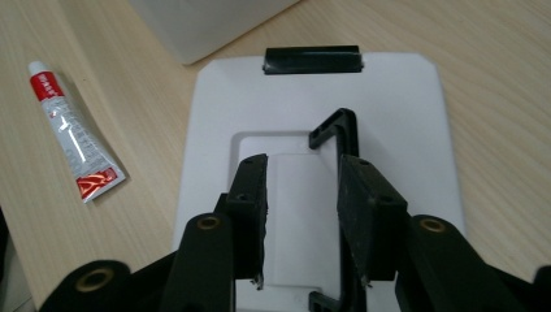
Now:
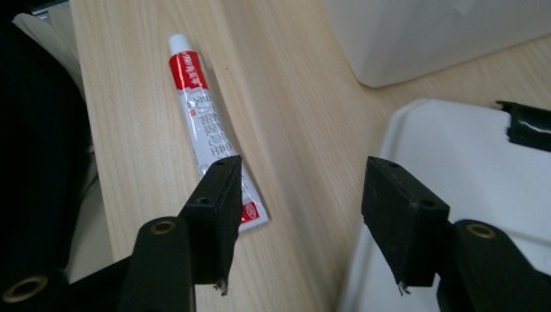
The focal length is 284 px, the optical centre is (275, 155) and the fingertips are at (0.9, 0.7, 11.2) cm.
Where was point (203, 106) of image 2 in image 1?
[59, 108]
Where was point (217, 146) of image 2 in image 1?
[76, 134]
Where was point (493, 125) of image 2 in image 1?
[254, 66]
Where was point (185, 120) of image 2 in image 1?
[48, 123]
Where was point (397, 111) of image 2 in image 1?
[198, 75]
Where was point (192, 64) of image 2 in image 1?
[48, 80]
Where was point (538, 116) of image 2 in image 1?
[283, 51]
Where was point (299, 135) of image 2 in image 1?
[143, 112]
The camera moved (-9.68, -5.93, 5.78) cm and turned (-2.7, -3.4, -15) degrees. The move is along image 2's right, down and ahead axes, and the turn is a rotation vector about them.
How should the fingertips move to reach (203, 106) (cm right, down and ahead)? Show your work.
Same point in image 1: (59, 108)
Lens distortion: small
Without the rotation = (59, 108) rotated by (2.7, 3.4, 15) degrees = (102, 46)
Shift in x = 102 - 203 = -101 px
Pixels from centre = 102 - 275 = -173 px
Depth = (focal length × move right - pixels from centre × move ahead) / shift = (284 × (-9.68) - (-173) × 5.78) / (-101) = (-2749.12 - (-999.94)) / (-101) = -1749.18 / (-101) = 17.3 cm
Right of the camera = (x - centre x) × depth / focal length = (203 - 275) × 17.3 / 284 = -4.4 cm
Down from the camera = (y - centre y) × depth / focal length = (106 - 155) × 17.3 / 284 = -3.0 cm
Offset = (right, down, depth) - fingertips = (-4.4, -3.0, 17.3) - (0.9, 0.7, 11.2) = (-5.3, -3.7, 6.1) cm
Between the fingers? no
